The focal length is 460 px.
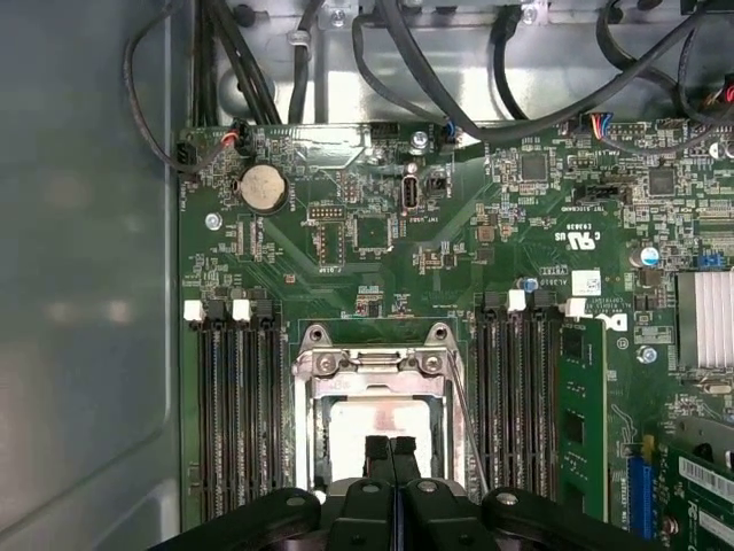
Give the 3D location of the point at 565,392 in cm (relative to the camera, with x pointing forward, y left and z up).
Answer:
(19.0, -8.4, -4.7)

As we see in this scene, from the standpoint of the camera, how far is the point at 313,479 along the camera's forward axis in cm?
20.0

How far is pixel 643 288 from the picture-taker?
0.204 meters

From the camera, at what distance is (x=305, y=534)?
10.2 centimetres

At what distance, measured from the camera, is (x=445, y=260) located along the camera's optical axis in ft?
0.670

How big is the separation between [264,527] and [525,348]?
0.142 metres

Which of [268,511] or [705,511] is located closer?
[268,511]

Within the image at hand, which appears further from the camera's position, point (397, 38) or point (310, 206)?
point (310, 206)

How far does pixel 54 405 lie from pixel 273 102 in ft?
0.520

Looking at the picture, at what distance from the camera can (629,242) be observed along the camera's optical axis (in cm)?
20.4

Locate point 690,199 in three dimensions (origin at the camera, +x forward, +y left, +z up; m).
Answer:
(0.204, -0.148, 0.037)

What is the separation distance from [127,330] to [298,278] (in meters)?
0.072

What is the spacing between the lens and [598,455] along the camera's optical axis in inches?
6.77

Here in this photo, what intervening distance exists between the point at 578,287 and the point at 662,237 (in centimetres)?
4.5

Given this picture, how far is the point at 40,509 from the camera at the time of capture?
122 millimetres

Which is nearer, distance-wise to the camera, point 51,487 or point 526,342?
point 51,487

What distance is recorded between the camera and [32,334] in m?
0.120

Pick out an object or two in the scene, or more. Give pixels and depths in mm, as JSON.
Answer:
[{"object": "glossy green motherboard", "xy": [459, 246], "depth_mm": 205}, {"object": "shiny steel cpu cover", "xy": [369, 364], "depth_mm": 198}]
